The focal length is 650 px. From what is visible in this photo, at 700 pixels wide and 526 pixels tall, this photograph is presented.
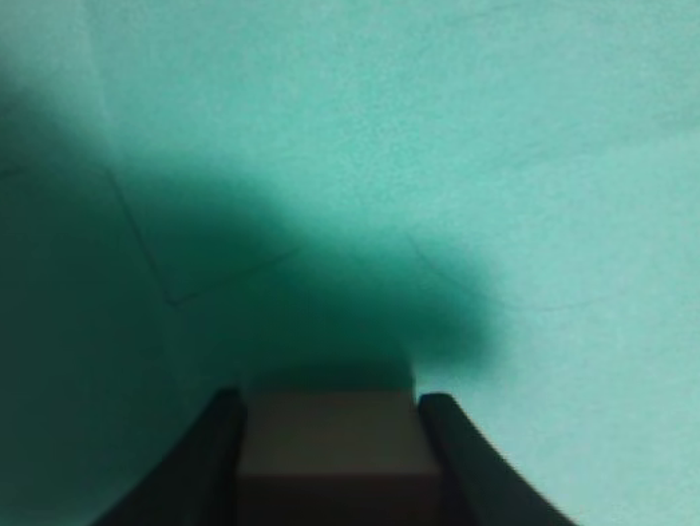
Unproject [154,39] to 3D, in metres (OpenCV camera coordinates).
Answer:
(-0.036, -0.041, 0.119)

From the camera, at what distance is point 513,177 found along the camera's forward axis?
0.417 feet

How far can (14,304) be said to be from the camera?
122 millimetres

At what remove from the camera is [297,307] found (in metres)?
0.126

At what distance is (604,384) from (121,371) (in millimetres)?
95

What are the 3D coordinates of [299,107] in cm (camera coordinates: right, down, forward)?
(-1.0, -2.9, 12.2)

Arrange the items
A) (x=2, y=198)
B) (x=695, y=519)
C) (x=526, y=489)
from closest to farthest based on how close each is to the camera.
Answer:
1. (x=526, y=489)
2. (x=2, y=198)
3. (x=695, y=519)

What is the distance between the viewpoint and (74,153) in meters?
0.120

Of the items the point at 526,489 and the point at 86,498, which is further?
the point at 86,498

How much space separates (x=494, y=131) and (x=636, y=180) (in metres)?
0.030

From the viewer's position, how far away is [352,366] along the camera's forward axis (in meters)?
0.129

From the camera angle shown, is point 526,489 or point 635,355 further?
point 635,355

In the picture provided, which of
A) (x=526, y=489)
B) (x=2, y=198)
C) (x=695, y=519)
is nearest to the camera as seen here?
(x=526, y=489)

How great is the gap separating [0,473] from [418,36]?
114mm

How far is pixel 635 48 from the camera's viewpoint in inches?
4.97

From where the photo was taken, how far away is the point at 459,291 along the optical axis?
129mm

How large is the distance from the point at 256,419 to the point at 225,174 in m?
0.045

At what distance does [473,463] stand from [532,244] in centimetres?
5.2

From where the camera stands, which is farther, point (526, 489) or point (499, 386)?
point (499, 386)

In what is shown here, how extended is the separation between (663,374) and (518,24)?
75mm

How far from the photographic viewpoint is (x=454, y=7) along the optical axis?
123 mm

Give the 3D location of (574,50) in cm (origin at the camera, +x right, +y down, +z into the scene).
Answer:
(4.3, -4.0, 12.5)

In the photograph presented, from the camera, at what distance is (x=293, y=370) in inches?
5.04
